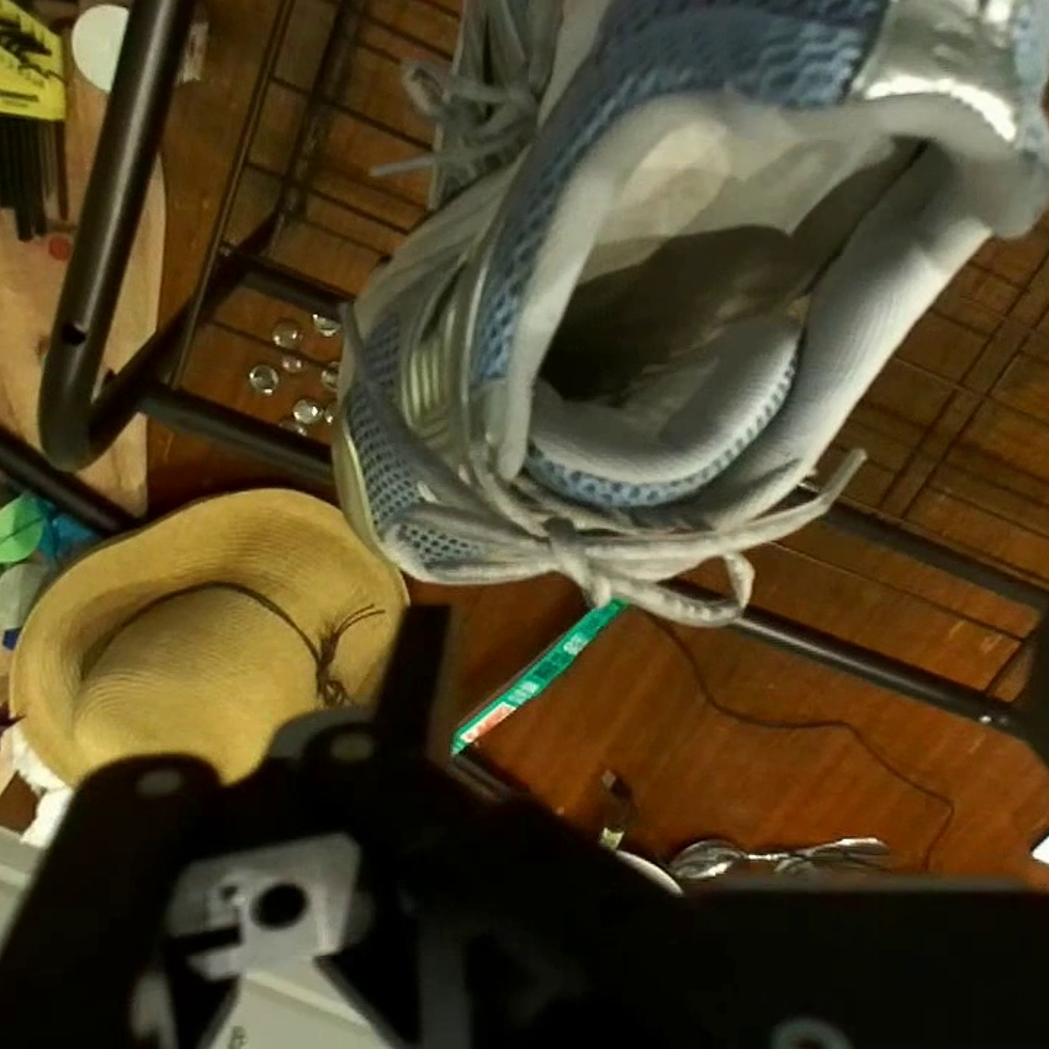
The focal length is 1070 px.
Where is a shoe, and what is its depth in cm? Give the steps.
Location: (628, 325)
Opposite edges: (528, 145), (868, 384)
Apparent span = √((868 − 528)² + (384 − 145)²) = 416 px
Physical span ≈ 7.9 cm
Distance from the camera = focal length × physical span / apparent span = 1070 × 7.9 / 416 = 20.3 cm
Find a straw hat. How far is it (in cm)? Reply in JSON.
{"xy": [214, 628], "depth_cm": 73.4}
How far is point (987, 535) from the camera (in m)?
0.812
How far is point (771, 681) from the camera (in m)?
0.863
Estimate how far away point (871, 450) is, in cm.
77.6
